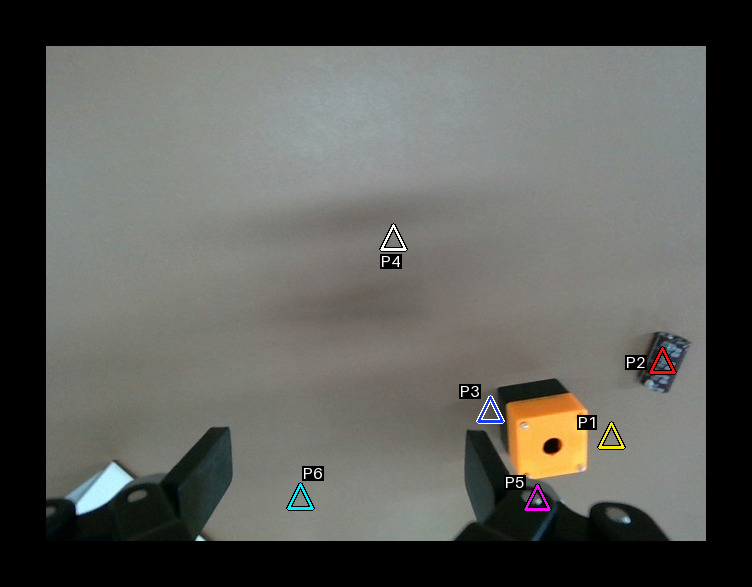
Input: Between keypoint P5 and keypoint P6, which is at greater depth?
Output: keypoint P6
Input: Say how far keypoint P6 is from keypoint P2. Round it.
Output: around 45cm
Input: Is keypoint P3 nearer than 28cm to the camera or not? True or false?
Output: false
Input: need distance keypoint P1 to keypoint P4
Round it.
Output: around 36cm
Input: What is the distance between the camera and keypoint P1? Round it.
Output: around 48cm
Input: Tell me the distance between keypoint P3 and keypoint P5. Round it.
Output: around 38cm
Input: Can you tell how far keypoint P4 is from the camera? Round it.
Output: around 39cm
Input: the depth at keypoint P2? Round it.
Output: around 43cm
